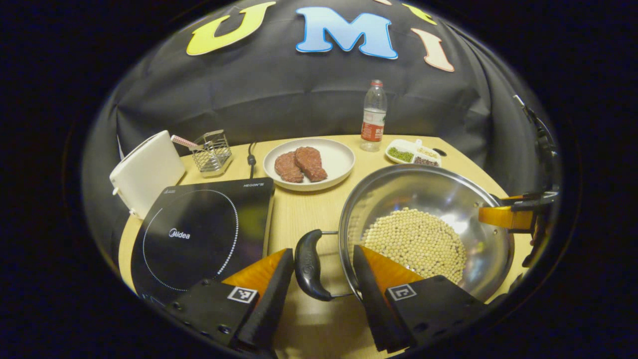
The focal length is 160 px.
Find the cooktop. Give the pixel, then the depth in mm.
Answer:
(199, 235), 165 mm

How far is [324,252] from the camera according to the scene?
0.209 metres

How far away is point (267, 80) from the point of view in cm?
39.7

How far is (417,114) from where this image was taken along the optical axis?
1.613ft

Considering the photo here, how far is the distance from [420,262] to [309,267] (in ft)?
0.535

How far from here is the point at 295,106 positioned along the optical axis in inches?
18.74

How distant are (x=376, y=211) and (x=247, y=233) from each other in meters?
0.187

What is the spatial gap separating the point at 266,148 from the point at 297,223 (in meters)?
0.332

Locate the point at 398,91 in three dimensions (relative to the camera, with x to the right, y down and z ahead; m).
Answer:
(0.291, -0.368, 0.440)

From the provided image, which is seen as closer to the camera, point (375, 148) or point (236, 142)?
point (375, 148)

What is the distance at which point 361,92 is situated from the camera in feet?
1.490

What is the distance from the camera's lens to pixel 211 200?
223 millimetres

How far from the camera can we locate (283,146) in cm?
42.9

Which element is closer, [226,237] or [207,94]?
[226,237]

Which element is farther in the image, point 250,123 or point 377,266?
point 250,123

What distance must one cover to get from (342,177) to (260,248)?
8.34 inches

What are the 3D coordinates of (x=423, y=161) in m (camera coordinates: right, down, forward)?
(0.282, -0.060, 0.357)

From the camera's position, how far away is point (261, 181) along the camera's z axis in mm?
265
